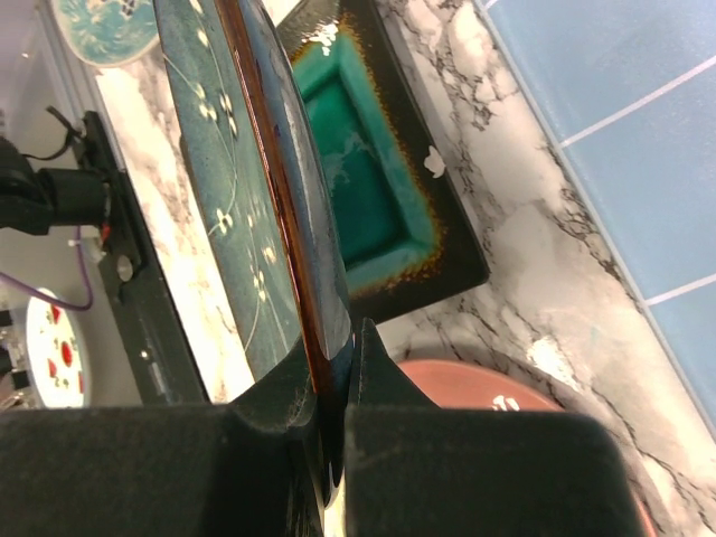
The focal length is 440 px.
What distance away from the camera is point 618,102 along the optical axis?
198 mm

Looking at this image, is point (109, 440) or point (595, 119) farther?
point (595, 119)

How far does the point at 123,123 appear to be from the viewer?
47.1cm

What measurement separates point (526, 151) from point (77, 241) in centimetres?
56.5

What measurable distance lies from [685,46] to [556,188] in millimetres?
75

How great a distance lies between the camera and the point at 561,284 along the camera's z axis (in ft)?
0.740

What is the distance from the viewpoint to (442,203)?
0.773 ft

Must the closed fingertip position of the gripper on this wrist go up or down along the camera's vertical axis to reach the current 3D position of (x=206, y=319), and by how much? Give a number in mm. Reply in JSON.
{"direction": "down", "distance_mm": 27}

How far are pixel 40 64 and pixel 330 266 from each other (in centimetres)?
69.7

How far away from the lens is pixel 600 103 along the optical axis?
0.202 meters

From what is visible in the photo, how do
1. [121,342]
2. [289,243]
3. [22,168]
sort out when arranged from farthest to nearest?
1. [121,342]
2. [22,168]
3. [289,243]

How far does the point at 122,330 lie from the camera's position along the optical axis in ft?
1.718

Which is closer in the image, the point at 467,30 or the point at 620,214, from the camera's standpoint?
the point at 620,214

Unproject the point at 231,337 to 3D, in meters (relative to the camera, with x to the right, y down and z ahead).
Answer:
(-0.119, 0.061, 0.401)

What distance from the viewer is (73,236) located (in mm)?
573

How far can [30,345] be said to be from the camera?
0.676 meters

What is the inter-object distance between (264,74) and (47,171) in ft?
1.573

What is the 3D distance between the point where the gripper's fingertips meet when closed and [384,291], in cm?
12.3

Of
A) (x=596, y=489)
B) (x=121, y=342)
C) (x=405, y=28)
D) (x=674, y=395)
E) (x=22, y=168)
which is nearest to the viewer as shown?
(x=596, y=489)

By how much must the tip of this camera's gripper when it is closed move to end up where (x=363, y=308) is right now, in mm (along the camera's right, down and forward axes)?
(7, 4, 132)

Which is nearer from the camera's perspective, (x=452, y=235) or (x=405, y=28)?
(x=452, y=235)

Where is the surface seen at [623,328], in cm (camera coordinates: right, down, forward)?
(12.7, 2.8, 21.1)

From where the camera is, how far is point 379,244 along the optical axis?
275 mm

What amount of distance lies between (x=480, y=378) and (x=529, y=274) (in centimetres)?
6.5

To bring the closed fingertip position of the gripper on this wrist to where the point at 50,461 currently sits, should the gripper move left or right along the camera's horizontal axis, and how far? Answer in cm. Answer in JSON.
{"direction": "left", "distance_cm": 1.7}

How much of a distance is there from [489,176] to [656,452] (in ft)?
0.525

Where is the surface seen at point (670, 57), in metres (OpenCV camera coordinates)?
(0.132, -0.091, 0.186)
